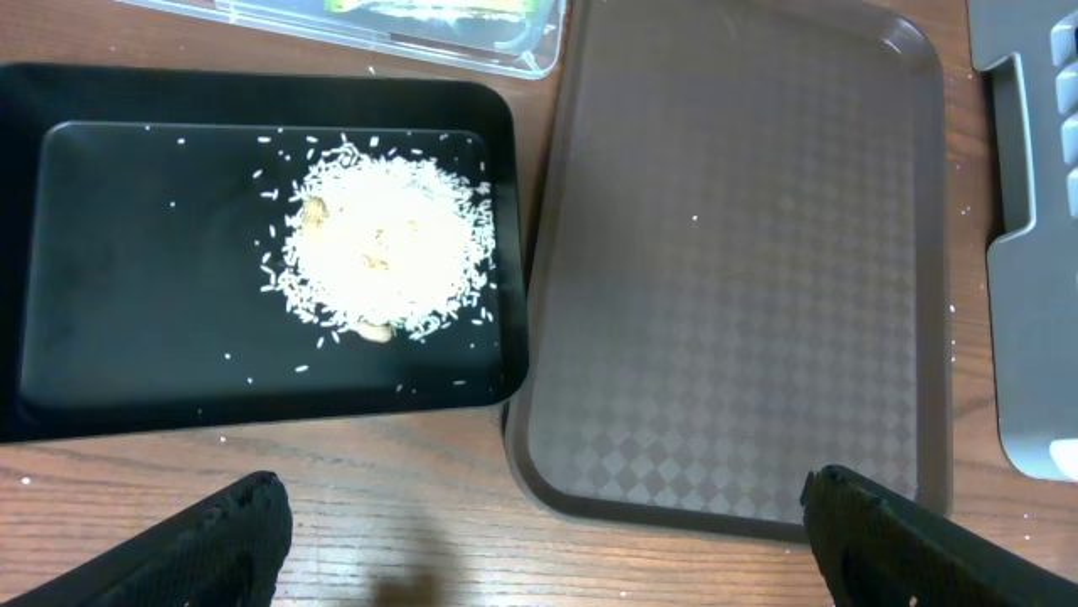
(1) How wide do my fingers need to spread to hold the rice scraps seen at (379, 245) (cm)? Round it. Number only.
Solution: 12
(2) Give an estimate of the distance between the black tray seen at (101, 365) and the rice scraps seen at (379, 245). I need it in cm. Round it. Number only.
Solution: 16
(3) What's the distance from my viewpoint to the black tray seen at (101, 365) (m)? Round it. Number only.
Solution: 0.29
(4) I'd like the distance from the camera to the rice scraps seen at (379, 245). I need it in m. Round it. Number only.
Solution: 0.32
